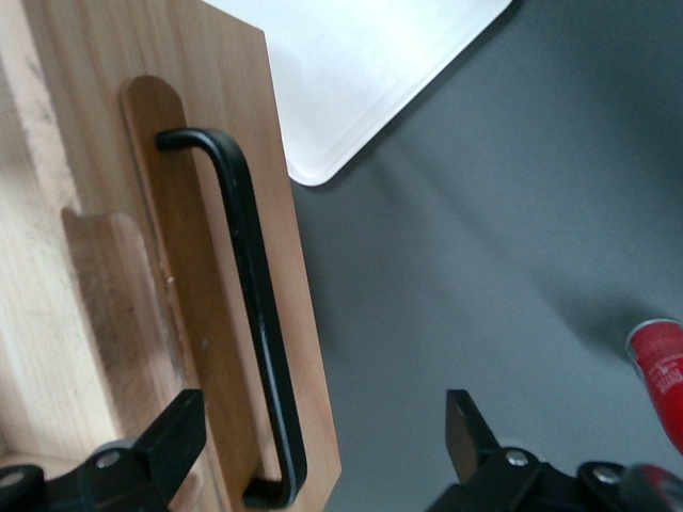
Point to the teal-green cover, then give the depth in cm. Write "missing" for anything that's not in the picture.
missing

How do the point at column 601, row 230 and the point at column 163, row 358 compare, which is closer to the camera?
point at column 163, row 358

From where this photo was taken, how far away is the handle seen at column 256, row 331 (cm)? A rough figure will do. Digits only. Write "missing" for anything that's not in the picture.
16

